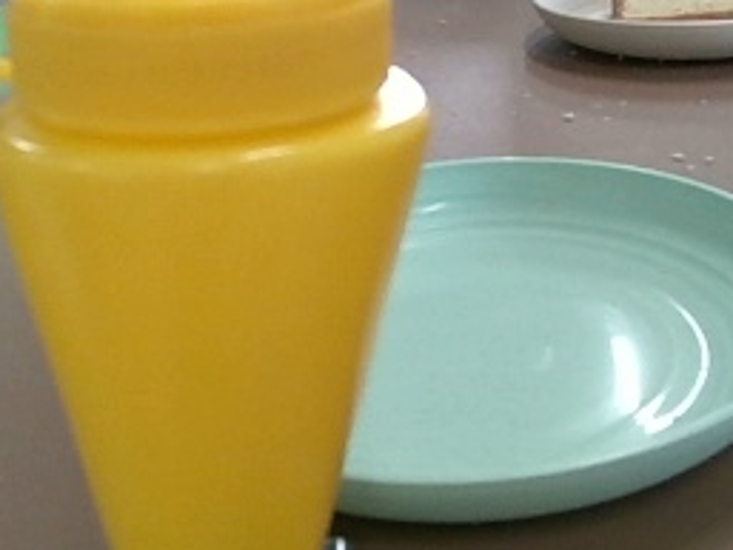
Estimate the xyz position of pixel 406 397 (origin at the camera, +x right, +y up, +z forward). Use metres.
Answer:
(0.011, -0.034, 0.314)

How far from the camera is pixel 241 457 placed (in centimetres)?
10.6

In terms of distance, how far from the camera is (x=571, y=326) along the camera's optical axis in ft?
1.121

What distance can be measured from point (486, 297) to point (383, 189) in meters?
0.268

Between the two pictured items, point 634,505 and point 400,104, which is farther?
point 634,505

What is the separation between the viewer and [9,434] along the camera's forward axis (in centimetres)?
32.7

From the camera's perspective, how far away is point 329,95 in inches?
3.69

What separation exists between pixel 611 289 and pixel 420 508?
0.139 meters

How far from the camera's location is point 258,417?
0.340 feet

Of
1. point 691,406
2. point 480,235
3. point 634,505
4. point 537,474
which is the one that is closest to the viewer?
point 537,474

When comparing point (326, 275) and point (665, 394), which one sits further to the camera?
point (665, 394)

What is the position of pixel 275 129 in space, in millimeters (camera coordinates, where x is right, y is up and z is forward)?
(-8, 12, 92)

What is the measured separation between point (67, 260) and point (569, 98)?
48.9 cm

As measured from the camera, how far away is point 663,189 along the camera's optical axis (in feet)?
1.247

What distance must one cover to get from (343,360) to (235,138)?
1.00 inches

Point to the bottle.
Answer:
(206, 260)

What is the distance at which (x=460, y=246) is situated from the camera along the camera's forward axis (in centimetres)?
39.7

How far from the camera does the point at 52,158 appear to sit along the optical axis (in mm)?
90
